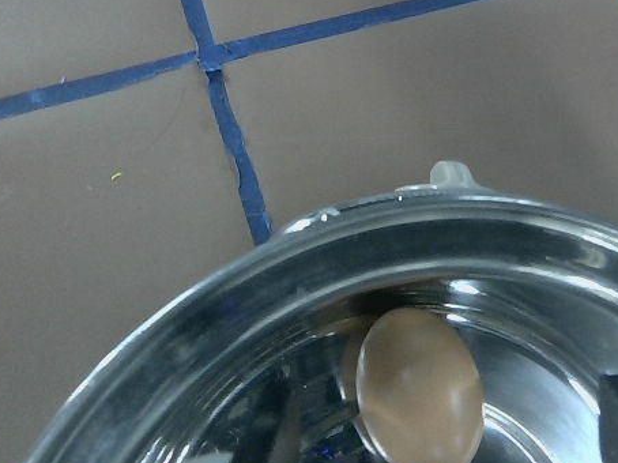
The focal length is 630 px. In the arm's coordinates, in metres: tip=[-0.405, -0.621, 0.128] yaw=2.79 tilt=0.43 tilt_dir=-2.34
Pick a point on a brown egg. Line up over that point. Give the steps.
Brown egg: pixel (418, 384)
Going straight down, the gripper lands at: (402, 395)
Offset right in the image ≈ 0.005 m
Offset up in the image ≈ 0.004 m
Image right, in the arm's axes = (cos(yaw), sin(yaw)) = (cos(2.79), sin(2.79)) = (-0.939, 0.344)
Image up, in the arm's axes = (-sin(yaw), cos(yaw)) = (-0.344, -0.939)
Move = offset right × image right + offset up × image up = 0.005 × (-0.939, 0.344) + 0.004 × (-0.344, -0.939) = (-0.006, -0.002) m
Target = tip + move = (-0.405, -0.621) + (-0.006, -0.002) = (-0.411, -0.623) m
Distance to move = √((-0.006)² + (-0.002)²) = 0.006 m
Lined up to begin with (within 0.02 m)? 0.006 < 0.02, so yes
